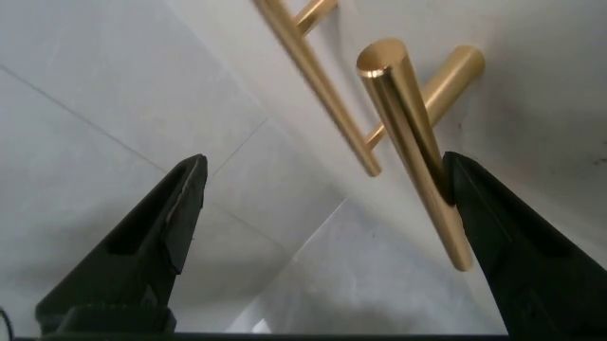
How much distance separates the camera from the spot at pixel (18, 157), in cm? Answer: The depth is 44.8 cm.
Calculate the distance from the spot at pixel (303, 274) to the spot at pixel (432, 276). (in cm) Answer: Straight line: 32.7 cm.
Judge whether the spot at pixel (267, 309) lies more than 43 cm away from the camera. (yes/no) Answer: Yes
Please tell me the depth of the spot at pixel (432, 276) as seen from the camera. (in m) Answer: I'd say 0.684 m.
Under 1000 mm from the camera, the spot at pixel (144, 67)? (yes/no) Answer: Yes
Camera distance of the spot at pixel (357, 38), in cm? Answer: Roughly 18.8 cm.
